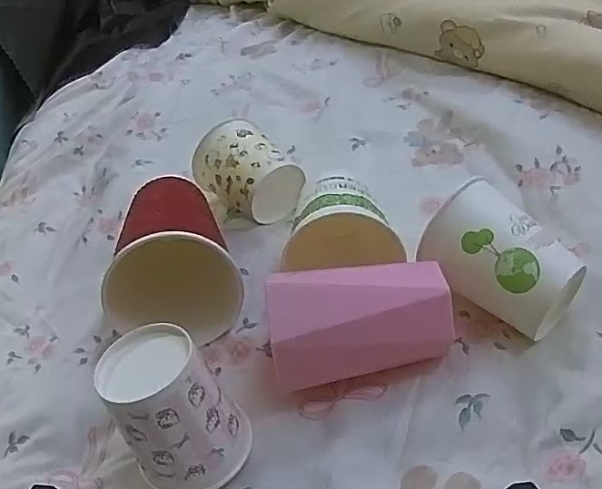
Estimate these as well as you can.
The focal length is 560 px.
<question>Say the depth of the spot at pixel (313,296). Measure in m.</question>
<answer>0.283 m.</answer>
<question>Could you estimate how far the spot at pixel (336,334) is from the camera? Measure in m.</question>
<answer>0.276 m.</answer>
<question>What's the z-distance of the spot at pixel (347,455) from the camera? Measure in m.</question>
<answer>0.271 m.</answer>
